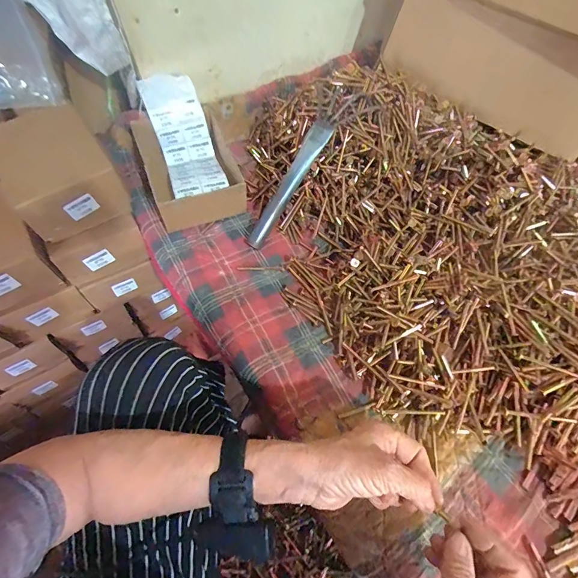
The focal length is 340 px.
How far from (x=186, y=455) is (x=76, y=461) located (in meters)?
0.08

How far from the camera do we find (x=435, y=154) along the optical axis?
58.4 cm

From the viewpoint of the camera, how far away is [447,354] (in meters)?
0.45

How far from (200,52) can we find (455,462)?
69.9cm

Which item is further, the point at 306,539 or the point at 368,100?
the point at 306,539

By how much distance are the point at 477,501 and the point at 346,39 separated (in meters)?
0.86

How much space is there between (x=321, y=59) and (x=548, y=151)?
48.4 centimetres

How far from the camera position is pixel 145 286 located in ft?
2.18

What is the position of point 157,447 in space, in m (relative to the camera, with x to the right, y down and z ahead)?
(-0.111, 0.134, 0.291)

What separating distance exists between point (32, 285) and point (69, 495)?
361 mm

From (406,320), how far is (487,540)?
0.23m

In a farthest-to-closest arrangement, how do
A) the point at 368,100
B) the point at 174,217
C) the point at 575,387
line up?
the point at 368,100 > the point at 174,217 > the point at 575,387

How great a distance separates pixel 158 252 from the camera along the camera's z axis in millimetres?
532

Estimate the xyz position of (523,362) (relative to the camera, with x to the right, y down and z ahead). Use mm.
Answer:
(280, 87, 411)

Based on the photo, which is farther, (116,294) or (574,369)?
(116,294)

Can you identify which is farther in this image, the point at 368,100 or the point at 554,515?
the point at 368,100

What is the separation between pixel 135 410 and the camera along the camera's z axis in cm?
33.3

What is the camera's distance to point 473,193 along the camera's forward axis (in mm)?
553

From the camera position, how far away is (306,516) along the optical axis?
0.68 metres

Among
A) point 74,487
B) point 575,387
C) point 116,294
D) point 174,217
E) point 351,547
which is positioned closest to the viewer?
point 74,487

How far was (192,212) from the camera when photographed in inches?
20.26

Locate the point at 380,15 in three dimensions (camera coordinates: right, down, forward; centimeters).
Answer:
(19.2, -57.7, 72.4)

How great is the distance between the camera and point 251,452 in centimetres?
29.2
